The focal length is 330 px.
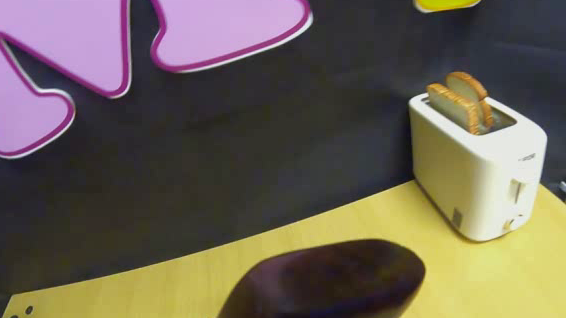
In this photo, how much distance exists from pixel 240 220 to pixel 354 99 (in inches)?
10.36

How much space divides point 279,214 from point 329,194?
8.7cm

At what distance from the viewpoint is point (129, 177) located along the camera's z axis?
36.2cm

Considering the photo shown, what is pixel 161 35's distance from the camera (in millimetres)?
256

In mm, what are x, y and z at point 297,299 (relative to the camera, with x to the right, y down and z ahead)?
(3, 29, 53)

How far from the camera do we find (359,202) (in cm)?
53.5

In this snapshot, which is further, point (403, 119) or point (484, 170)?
point (403, 119)

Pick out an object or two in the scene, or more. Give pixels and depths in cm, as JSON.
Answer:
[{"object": "spoon", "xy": [310, 317], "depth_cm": 5.1}]

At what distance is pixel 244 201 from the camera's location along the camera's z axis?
0.46 meters

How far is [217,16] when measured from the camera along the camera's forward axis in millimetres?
261

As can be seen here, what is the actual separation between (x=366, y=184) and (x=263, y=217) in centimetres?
18.0

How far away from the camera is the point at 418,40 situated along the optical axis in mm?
376

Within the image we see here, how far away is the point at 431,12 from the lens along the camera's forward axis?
35.2 centimetres

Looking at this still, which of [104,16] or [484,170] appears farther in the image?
[484,170]

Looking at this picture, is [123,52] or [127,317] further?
[127,317]

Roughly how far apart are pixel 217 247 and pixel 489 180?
42.8 centimetres

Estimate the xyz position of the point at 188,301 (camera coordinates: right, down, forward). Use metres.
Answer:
(-0.136, 0.242, 0.423)

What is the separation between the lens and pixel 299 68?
0.35 metres
